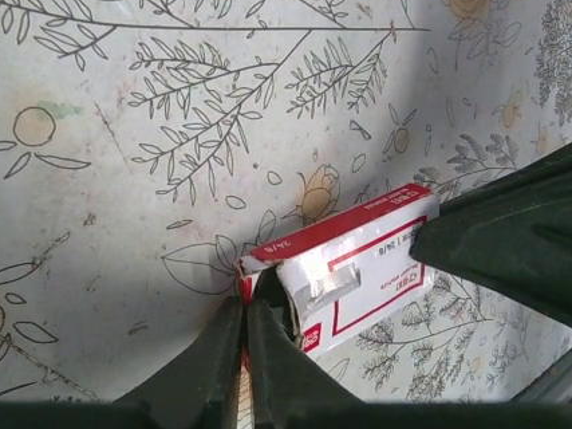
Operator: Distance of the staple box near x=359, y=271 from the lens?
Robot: Approx. 159 mm
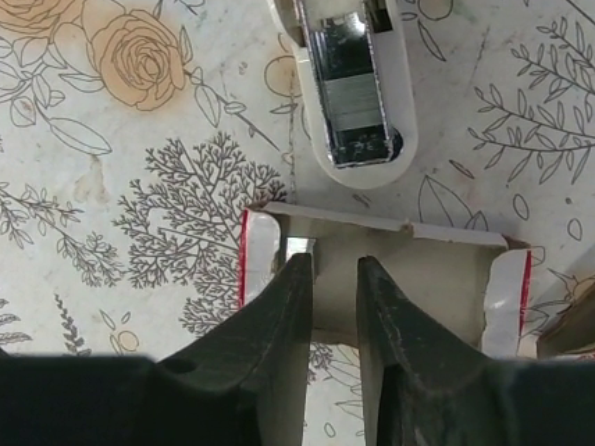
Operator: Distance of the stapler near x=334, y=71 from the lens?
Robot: Approx. 125 mm
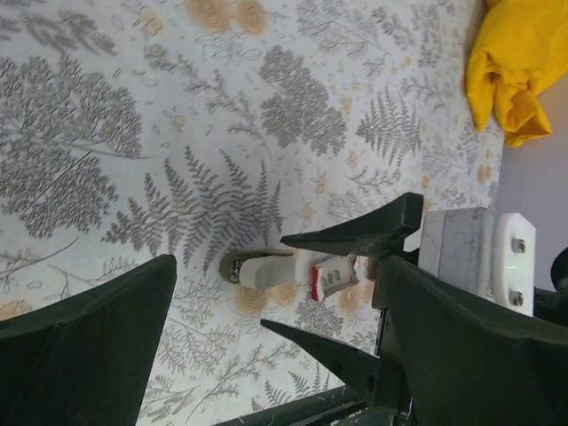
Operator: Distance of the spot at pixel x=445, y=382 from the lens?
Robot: Approx. 93 mm
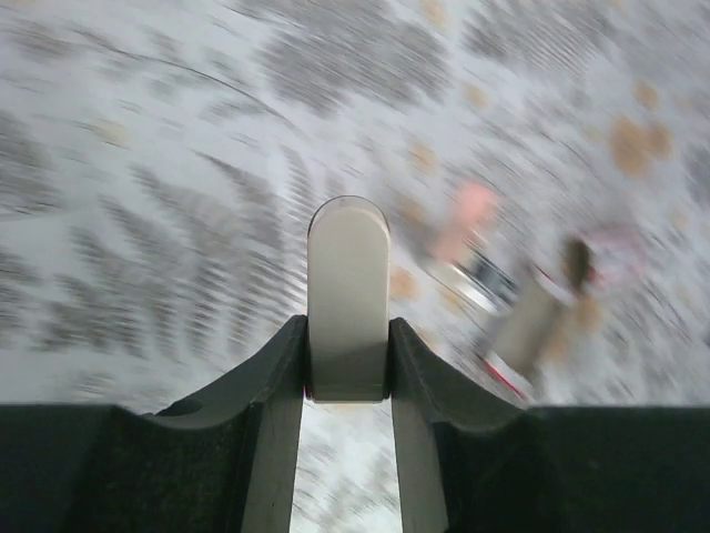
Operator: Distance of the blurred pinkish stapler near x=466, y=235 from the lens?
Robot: Approx. 197 mm
